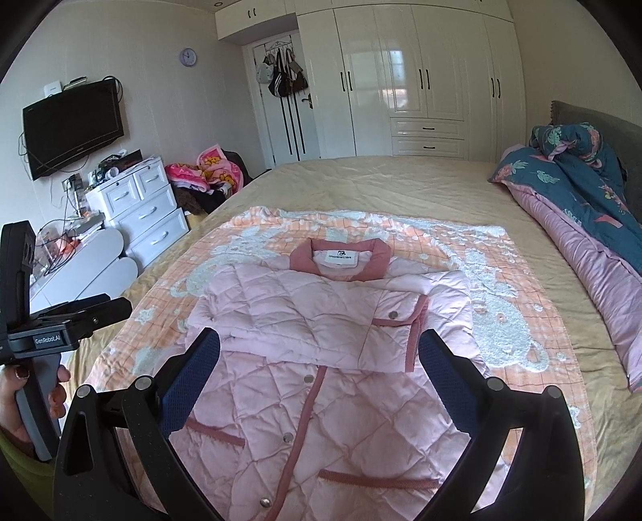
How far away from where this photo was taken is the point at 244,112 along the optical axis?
2.714m

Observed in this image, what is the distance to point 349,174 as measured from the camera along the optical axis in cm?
127.0

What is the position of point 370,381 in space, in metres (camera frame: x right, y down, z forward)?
(0.073, 0.170, 0.318)

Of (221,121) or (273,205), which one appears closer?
(273,205)

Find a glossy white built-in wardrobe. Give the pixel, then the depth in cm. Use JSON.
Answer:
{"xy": [421, 76], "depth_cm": 177.1}

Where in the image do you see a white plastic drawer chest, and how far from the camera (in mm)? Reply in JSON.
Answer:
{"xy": [141, 209], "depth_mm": 1240}

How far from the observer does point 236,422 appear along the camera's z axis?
0.907ft

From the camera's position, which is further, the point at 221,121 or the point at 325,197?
the point at 221,121

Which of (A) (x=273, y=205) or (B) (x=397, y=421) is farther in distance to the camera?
(A) (x=273, y=205)

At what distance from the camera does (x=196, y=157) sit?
2076 millimetres

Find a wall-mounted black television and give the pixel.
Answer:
[72,124]

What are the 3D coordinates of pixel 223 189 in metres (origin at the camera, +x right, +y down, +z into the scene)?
(-0.814, -0.627, 1.912)

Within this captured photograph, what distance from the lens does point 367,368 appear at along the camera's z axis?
312 millimetres

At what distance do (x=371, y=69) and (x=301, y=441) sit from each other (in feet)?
9.083

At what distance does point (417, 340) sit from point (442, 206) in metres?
0.672

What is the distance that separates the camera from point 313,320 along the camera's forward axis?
14.84 inches

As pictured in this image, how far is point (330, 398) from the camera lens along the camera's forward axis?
305 mm

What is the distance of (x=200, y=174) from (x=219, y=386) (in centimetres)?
186.0

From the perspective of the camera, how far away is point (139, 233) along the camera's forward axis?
1243 millimetres

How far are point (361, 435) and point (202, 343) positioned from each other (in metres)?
0.263
